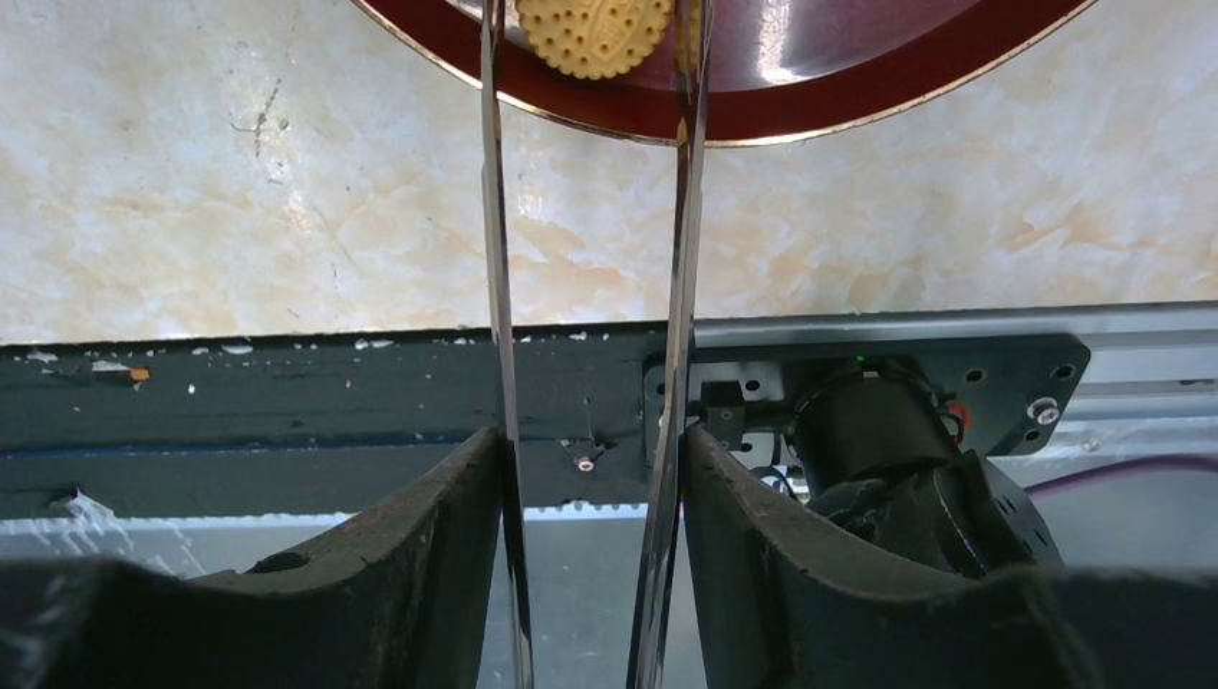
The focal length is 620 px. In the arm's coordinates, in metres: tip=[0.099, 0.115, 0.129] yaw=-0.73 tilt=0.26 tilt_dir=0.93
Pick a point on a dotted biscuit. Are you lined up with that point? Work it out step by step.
Dotted biscuit: at (602, 50)
Going straight down, the gripper lands at: (604, 226)
Error right in the picture ≈ -0.001 m
Error up in the picture ≈ 0.069 m
Picture right, in the arm's axes = (cos(yaw), sin(yaw)) = (cos(-0.73), sin(-0.73)) = (0.745, -0.667)
Picture up, in the arm's axes = (-sin(yaw), cos(yaw)) = (0.667, 0.745)
Move = error right · picture right + error up · picture up = -0.001 · (0.745, -0.667) + 0.069 · (0.667, 0.745) = (0.045, 0.052) m
New position = tip + move = (0.099, 0.115) + (0.045, 0.052) = (0.144, 0.167) m
Distance to move = √(0.045² + 0.052²) = 0.069 m
Lined up (within 0.02 m)? 0.069 ≥ 0.02, so no
